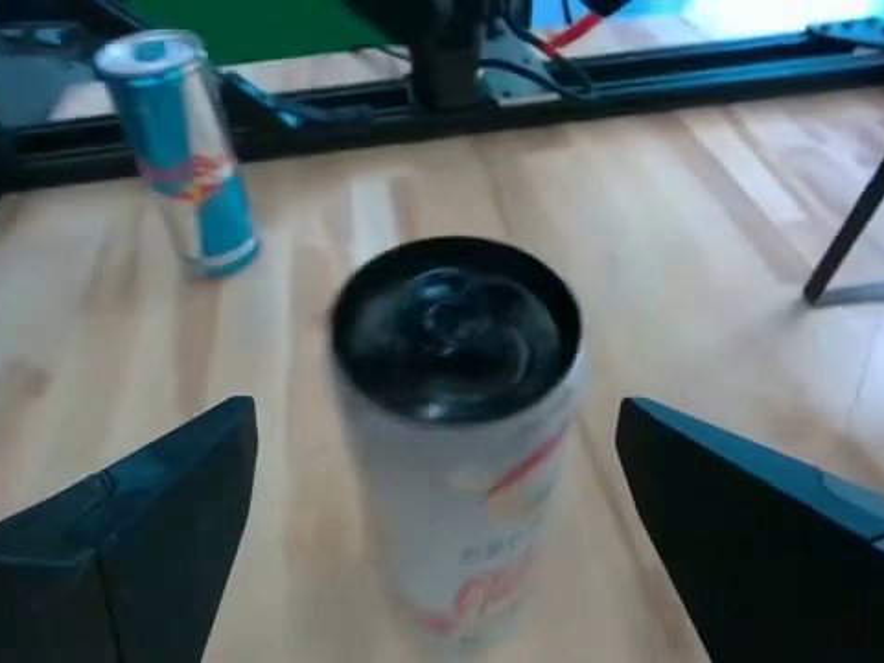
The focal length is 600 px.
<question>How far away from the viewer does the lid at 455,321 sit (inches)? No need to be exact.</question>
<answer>It's about 5 inches away.</answer>
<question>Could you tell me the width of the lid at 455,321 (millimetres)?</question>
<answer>Best guess: 52 millimetres.</answer>
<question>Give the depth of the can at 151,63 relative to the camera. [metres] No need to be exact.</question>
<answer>Its depth is about 0.29 metres.</answer>
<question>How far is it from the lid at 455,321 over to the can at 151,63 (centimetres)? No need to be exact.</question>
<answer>They're about 25 centimetres apart.</answer>
